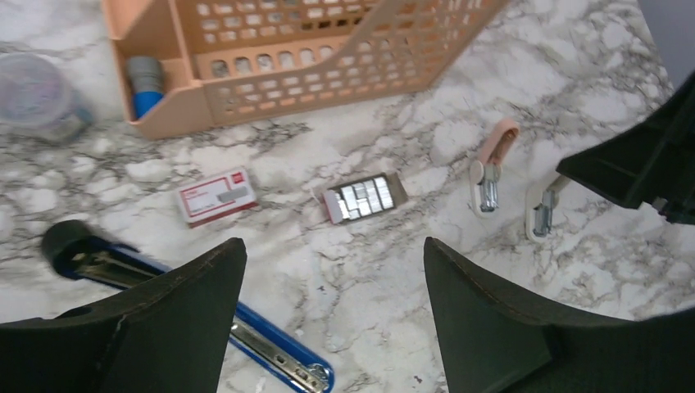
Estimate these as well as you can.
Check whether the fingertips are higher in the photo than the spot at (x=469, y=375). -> yes
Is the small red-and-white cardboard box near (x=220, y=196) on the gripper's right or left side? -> left
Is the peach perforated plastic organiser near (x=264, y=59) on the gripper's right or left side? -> left
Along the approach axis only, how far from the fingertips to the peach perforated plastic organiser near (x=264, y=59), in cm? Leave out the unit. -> 28.5
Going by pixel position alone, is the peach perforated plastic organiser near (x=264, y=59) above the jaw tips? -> yes
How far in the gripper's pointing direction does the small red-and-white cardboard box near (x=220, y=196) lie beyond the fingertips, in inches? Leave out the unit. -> 5.5
